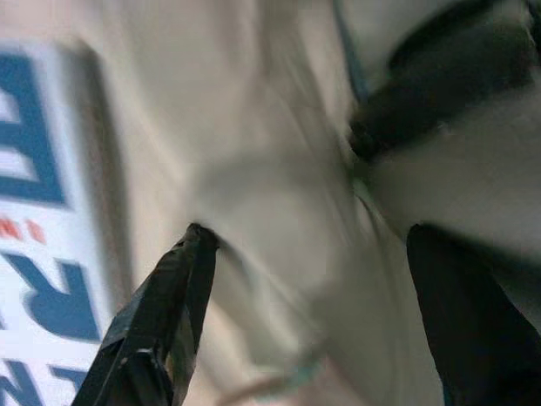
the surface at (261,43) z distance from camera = 3.3in
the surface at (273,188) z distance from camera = 3.7in
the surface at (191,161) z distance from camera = 3.7in
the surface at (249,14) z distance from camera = 3.1in
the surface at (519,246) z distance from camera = 3.1in
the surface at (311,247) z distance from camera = 3.9in
